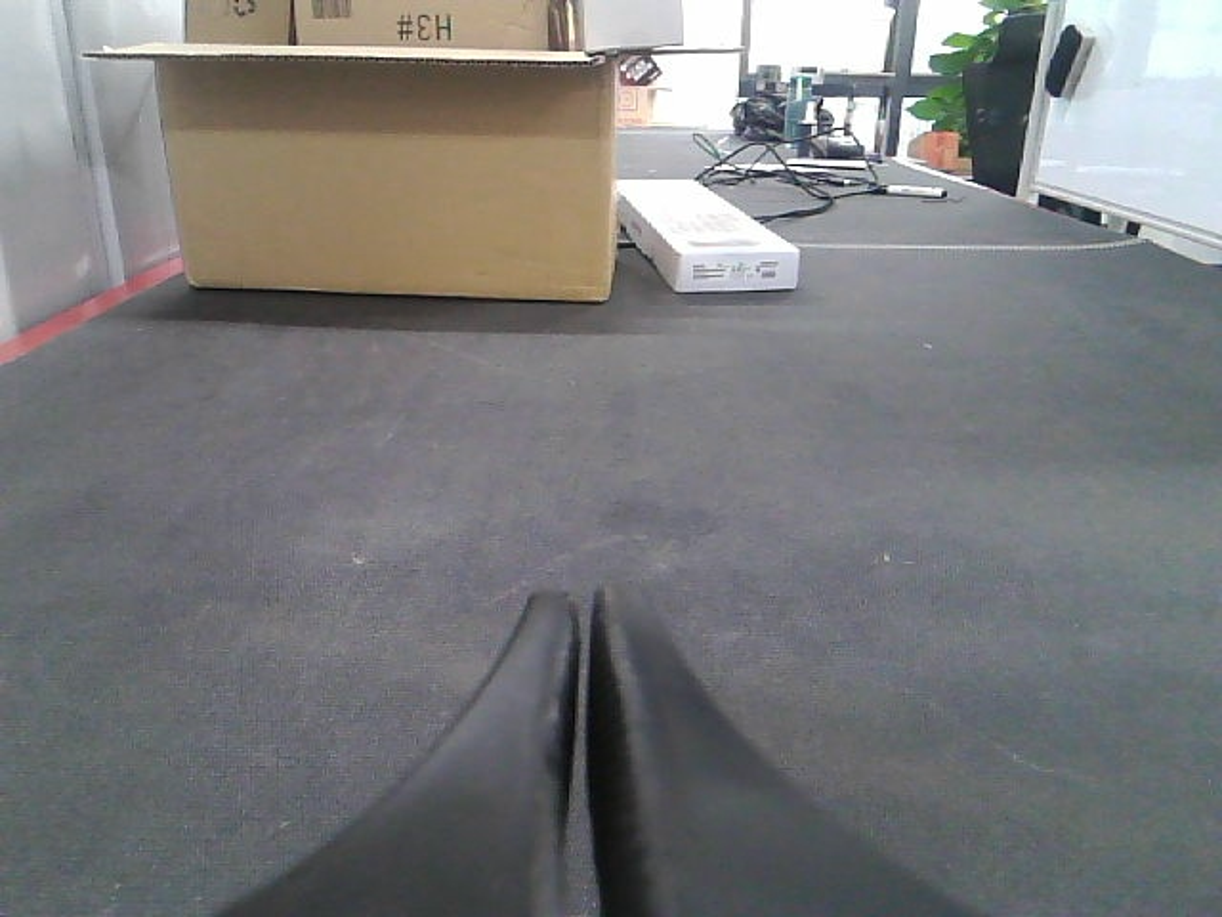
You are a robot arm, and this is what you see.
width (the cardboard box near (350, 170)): 0.25 metres
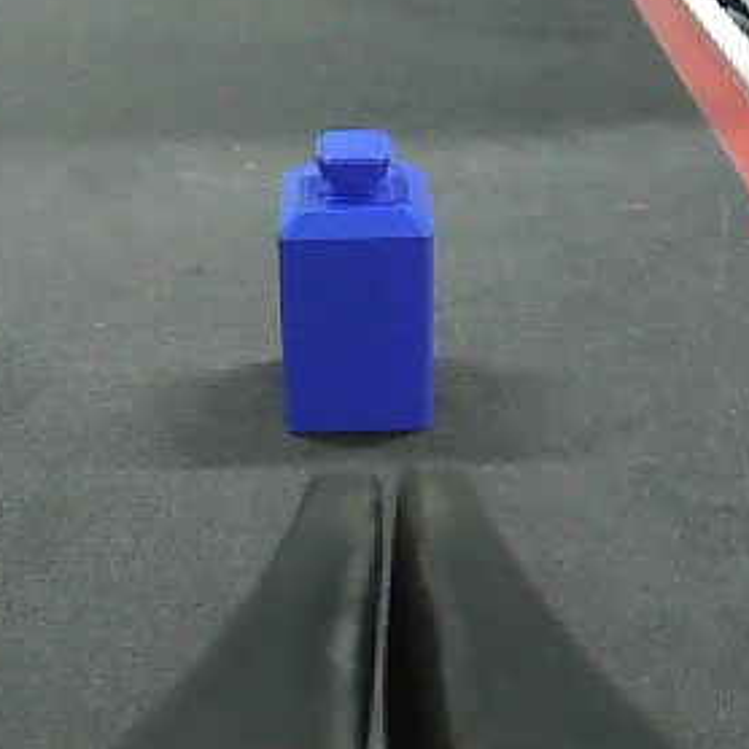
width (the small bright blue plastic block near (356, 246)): 0.04 metres
